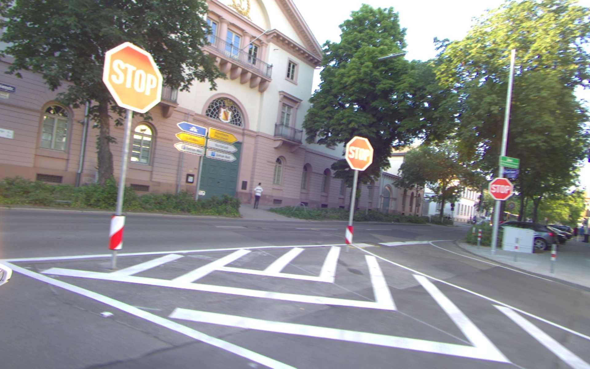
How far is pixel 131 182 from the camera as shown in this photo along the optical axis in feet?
56.3

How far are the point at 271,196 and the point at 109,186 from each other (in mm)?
14121

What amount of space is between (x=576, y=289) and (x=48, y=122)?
22.1 m

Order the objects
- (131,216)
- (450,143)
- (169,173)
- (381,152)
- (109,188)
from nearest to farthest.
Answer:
(131,216)
(109,188)
(169,173)
(381,152)
(450,143)

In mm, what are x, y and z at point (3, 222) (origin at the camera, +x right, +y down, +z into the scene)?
(-6551, 630, 6789)

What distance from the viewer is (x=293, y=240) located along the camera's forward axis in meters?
9.50

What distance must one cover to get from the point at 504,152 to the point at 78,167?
23049mm

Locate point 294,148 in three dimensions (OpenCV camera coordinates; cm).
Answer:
(-16, -362, 2587)

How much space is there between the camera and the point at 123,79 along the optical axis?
4.34 metres

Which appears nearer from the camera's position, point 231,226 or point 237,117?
point 231,226

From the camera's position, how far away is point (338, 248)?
30.3ft

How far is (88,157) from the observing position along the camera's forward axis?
1571 cm

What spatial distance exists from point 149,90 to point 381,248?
334 inches

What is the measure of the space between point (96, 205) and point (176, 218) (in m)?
2.92

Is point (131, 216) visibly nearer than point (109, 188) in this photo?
Yes

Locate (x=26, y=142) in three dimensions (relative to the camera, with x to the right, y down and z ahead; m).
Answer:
(-12.79, -2.29, 14.36)

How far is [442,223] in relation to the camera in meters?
39.0

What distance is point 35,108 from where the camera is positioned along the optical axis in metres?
14.5

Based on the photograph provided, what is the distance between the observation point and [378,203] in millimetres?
38975

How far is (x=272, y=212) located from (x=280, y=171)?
6070 mm

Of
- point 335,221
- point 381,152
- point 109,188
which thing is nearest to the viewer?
point 109,188

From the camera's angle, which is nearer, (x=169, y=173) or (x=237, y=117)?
(x=169, y=173)

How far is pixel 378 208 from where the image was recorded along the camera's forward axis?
128ft
